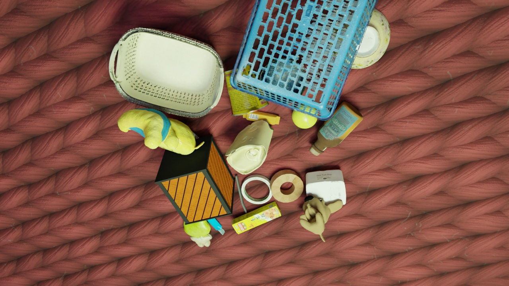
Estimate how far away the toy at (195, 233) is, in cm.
115.4
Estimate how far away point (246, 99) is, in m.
0.869
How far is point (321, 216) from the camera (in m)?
0.934
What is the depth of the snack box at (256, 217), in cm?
110.5
